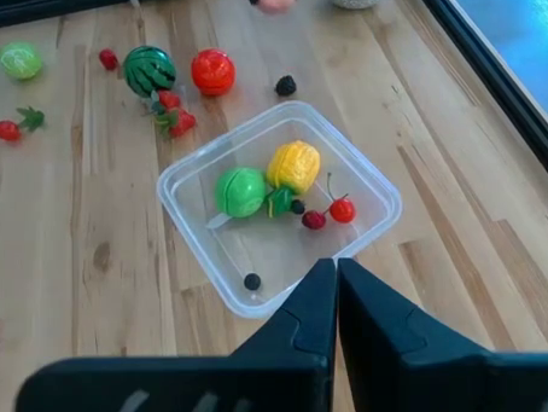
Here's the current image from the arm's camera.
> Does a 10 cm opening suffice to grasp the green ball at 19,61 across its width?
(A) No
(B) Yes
(B) Yes
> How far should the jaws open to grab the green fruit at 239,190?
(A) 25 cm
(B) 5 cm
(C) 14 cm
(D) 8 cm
(B) 5 cm
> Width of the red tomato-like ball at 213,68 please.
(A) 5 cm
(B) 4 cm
(A) 5 cm
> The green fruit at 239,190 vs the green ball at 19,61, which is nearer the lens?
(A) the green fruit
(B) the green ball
(A) the green fruit
